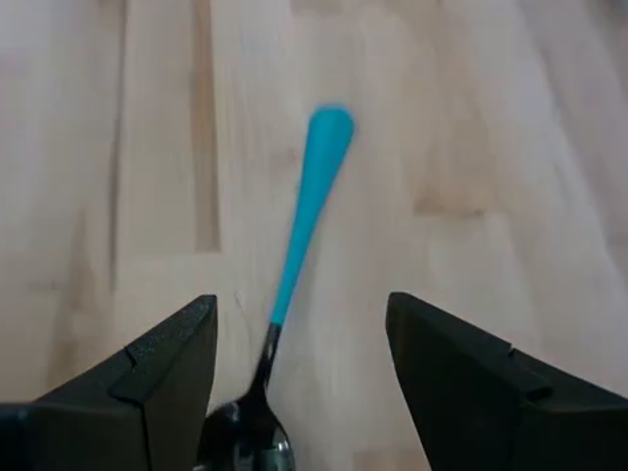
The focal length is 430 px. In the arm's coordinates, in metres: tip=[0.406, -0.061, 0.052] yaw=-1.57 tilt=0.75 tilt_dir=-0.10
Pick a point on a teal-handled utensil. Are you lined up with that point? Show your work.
Teal-handled utensil: pixel (244, 443)
Going straight down, the gripper lands at: (276, 347)
Error right in the image ≈ -0.012 m
Error up in the image ≈ -0.034 m
Image right, in the arm's axes = (cos(yaw), sin(yaw)) = (cos(-1.57), sin(-1.57)) = (0.001, -1.000)
Image up, in the arm's axes = (-sin(yaw), cos(yaw)) = (1.000, 0.001)
Move = error right * image right + error up * image up = -0.012 * (0.001, -1.000) + (-0.034) * (1.000, 0.001) = (-0.034, 0.012) m
New position = tip + move = (0.406, -0.061) + (-0.034, 0.012) = (0.372, -0.049) m
Length of the move = sqrt((-0.034)^2 + 0.012^2) = 0.036 m
Lined up (within 0.02 m)? 0.036 >= 0.02, so no
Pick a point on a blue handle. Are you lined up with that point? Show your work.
Blue handle: pixel (333, 125)
Going straight down, the gripper lands at: (276, 347)
Error right in the image ≈ 0.029 m
Error up in the image ≈ 0.105 m
Image right, in the arm's axes = (cos(yaw), sin(yaw)) = (cos(-1.57), sin(-1.57)) = (0.001, -1.000)
Image up, in the arm's axes = (-sin(yaw), cos(yaw)) = (1.000, 0.001)
Move = error right * image right + error up * image up = 0.029 * (0.001, -1.000) + 0.105 * (1.000, 0.001) = (0.105, -0.029) m
New position = tip + move = (0.406, -0.061) + (0.105, -0.029) = (0.511, -0.090) m
Length of the move = sqrt(0.105^2 + (-0.029)^2) = 0.109 m
Lined up (within 0.02 m)? 0.109 >= 0.02, so no
